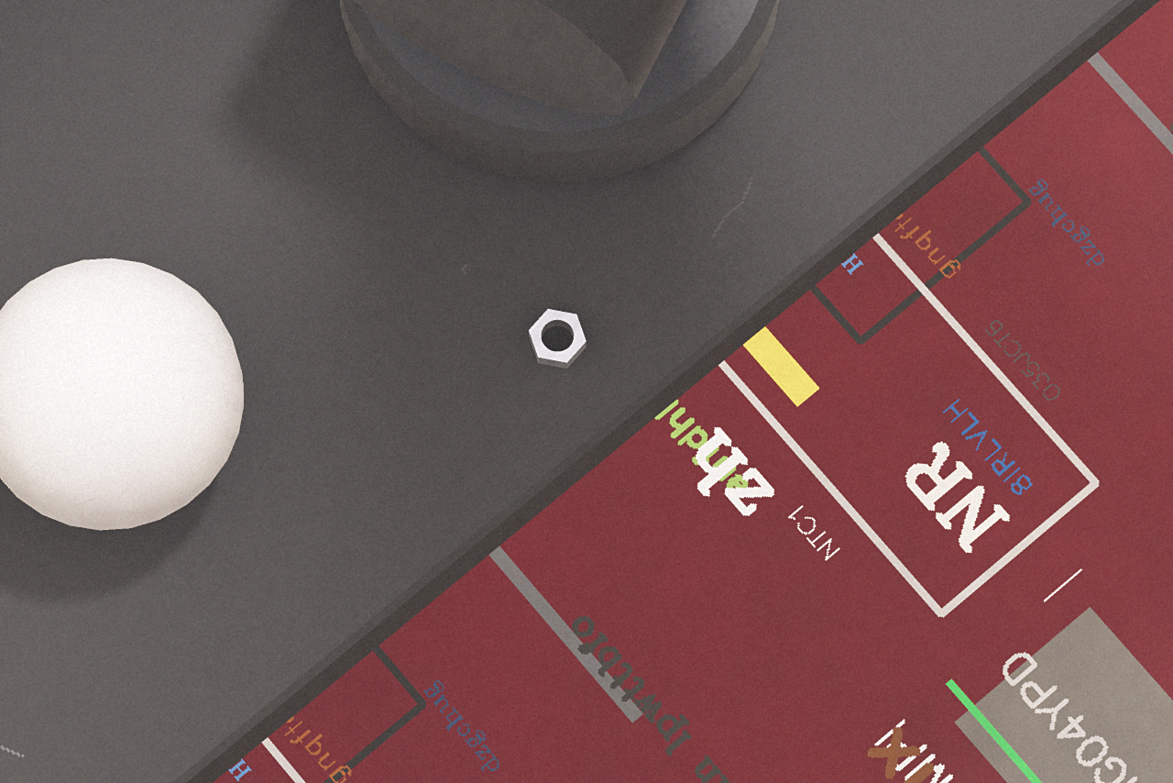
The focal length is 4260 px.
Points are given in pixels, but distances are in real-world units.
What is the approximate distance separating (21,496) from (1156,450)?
1057 mm

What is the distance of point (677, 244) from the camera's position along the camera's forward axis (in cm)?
109.0

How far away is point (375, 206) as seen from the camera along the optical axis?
1.092 m

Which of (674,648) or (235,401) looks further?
(674,648)

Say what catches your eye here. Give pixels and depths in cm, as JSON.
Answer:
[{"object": "nut", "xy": [553, 321], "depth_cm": 107.9}]

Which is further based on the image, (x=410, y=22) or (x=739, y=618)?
(x=739, y=618)

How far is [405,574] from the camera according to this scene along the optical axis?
42.11 inches

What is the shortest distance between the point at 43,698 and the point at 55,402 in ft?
0.292

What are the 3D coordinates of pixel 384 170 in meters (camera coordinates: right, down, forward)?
(-0.052, -0.057, 1.094)

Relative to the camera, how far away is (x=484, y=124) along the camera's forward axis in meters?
1.061

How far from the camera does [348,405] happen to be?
3.542ft

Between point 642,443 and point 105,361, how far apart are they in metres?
1.008

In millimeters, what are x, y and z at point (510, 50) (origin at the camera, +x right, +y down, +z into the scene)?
(-18, -81, 1016)

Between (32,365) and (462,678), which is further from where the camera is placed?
(462,678)

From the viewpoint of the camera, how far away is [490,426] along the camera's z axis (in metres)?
1.078

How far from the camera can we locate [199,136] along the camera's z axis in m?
1.096

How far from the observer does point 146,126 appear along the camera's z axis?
43.16 inches
